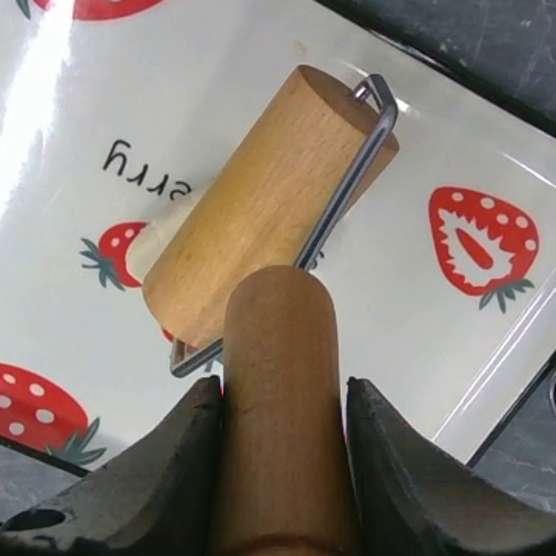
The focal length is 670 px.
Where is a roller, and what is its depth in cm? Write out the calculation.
Pixel: (250, 224)
Opposite edges: (154, 315), (356, 99)
Apparent size = sqrt((356 - 154)**2 + (315 - 99)**2) = 296 px
Actual size ~ 9.6 cm
Distance = focal length * actual size / apparent size = 670 * 9.6 / 296 = 21.7 cm
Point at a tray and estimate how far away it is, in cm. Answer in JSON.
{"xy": [45, 116], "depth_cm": 28.8}
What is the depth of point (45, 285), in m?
0.323
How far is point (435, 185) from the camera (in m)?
0.298
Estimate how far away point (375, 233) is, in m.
0.309
